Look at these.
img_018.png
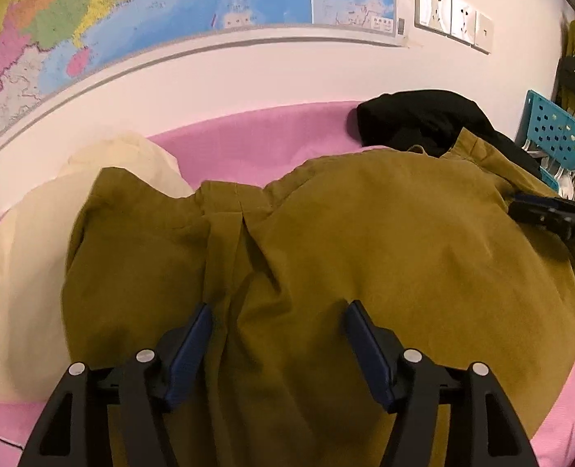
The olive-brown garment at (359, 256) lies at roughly 11.5 centimeters from the camera.
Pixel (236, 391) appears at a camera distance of 8.8 centimeters.
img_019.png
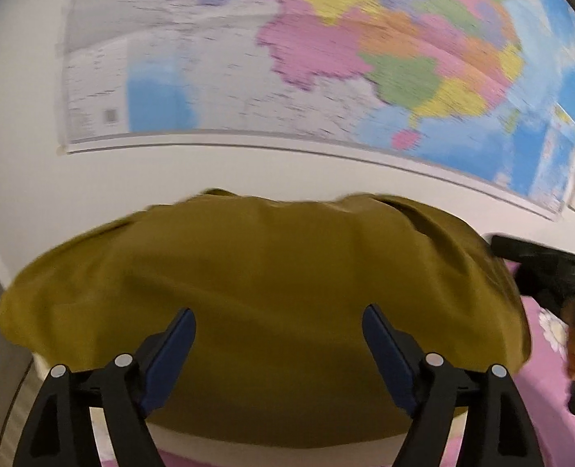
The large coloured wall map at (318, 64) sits 23.3 centimeters from the camera.
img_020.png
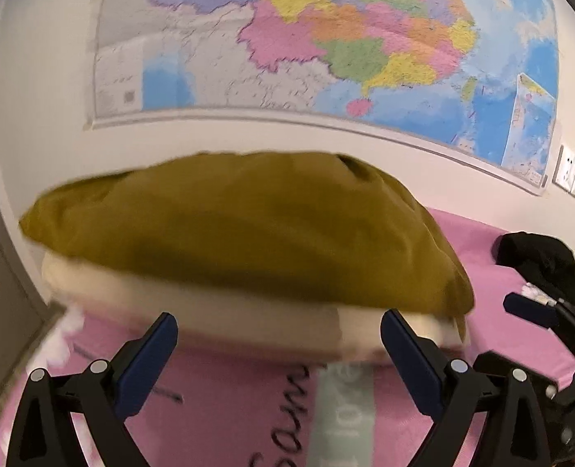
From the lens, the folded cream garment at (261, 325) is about 17.0 centimeters away.
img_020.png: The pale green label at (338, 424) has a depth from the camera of 14.6 centimeters.
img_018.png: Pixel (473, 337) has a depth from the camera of 9.6 centimeters.
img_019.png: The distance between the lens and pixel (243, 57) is 23.0 centimeters.
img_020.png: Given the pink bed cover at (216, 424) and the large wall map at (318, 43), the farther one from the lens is the large wall map.
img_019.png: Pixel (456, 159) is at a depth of 28.0 centimeters.
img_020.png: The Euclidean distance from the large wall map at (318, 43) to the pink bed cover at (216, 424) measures 43.3 centimeters.
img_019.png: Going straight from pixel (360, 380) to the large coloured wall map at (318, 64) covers 29.1 centimeters.
